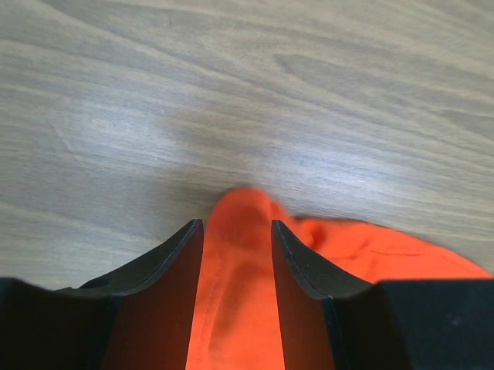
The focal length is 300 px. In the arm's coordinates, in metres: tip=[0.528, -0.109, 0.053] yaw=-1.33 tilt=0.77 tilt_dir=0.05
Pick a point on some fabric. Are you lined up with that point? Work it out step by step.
Fabric: pixel (235, 335)
Spot straight below the gripper: (229, 214)
Gap right in the picture: about 0.003 m
Gap up in the picture: about -0.078 m
Picture right, in the arm's axes = (cos(yaw), sin(yaw)) = (cos(-1.33), sin(-1.33)) = (0.238, -0.971)
Picture up, in the arm's axes = (-sin(yaw), cos(yaw)) = (0.971, 0.238)
Move = gap right * picture right + gap up * picture up = 0.003 * (0.238, -0.971) + (-0.078) * (0.971, 0.238) = (-0.075, -0.021) m
Target = tip + move = (0.528, -0.109) + (-0.075, -0.021) = (0.453, -0.130) m
Length of the move = sqrt((-0.075)^2 + (-0.021)^2) = 0.078 m
Lined up (within 0.02 m)? 0.078 >= 0.02, so no
